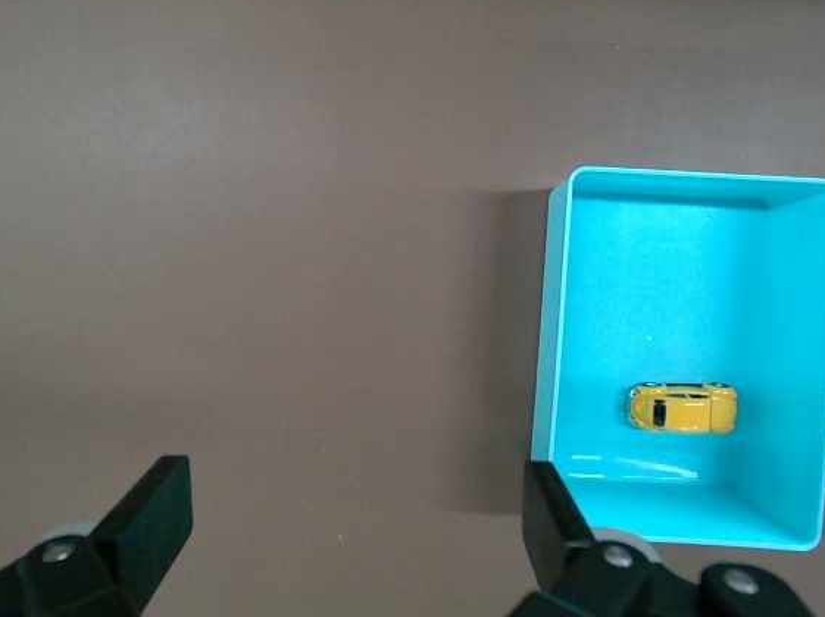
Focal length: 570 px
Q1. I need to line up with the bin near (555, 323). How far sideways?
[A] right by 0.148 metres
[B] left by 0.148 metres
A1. [A] right by 0.148 metres

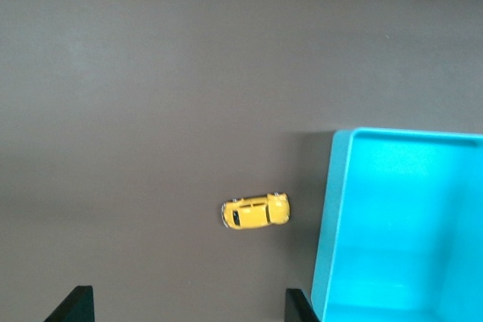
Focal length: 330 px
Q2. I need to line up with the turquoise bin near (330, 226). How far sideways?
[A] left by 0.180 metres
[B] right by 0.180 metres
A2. [B] right by 0.180 metres

